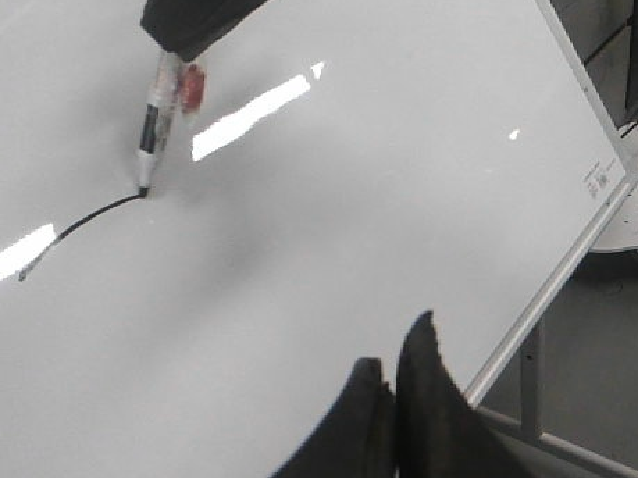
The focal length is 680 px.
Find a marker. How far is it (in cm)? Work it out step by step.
Location: (164, 89)
Edge pixels: (139, 191), (173, 55)
Apparent span = √((173 - 139)² + (191 - 55)²) = 140 px
True span ≈ 8.6 cm
Distance = focal length · true span / apparent span = 680 · 8.6 / 140 = 41.8 cm
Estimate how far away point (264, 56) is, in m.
0.481
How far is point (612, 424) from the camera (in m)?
1.463
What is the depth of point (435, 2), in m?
0.598
